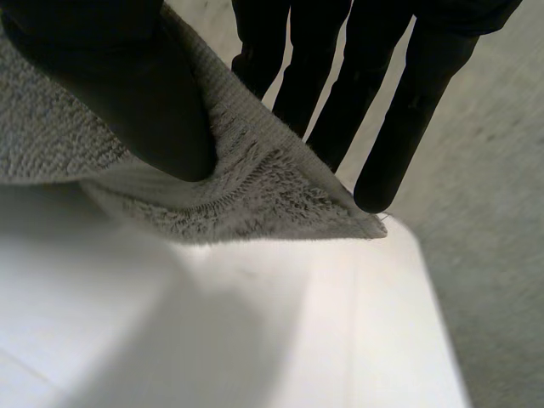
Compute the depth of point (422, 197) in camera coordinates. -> 620 millimetres or so.
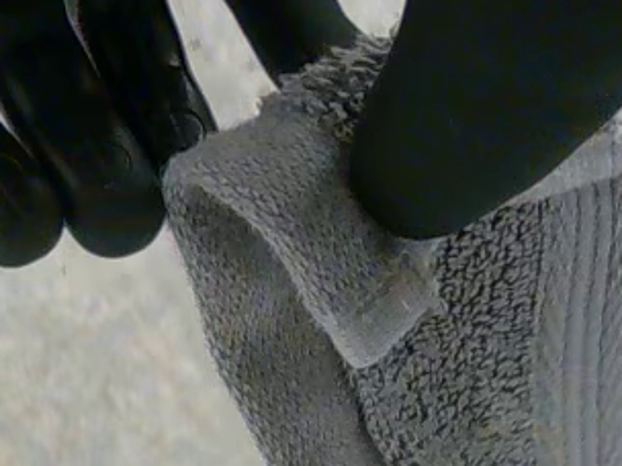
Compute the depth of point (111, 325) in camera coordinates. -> 693 millimetres or so.
